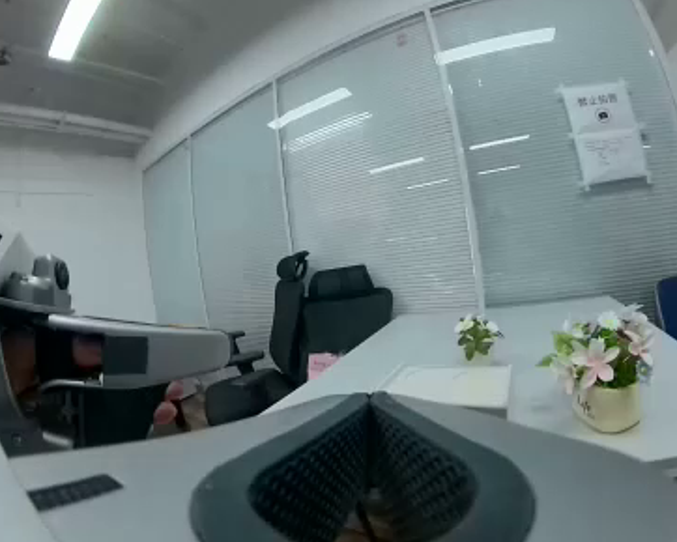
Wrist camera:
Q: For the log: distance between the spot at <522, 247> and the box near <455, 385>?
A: About 3.0 feet.
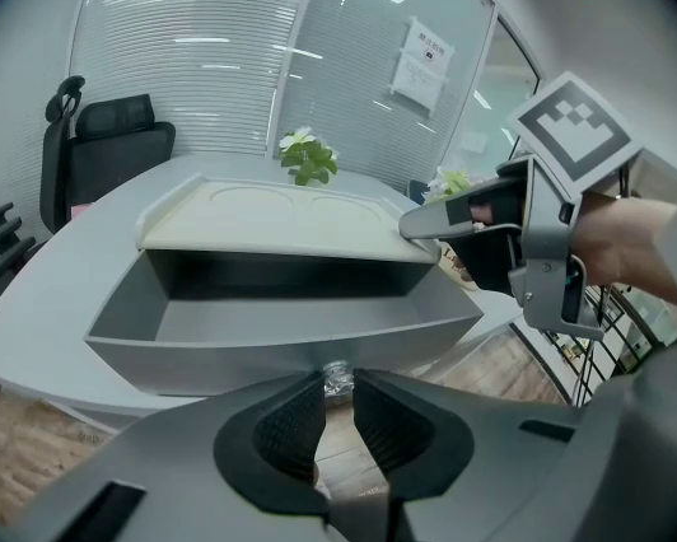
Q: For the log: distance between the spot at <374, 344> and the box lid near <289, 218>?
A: About 0.4 feet.
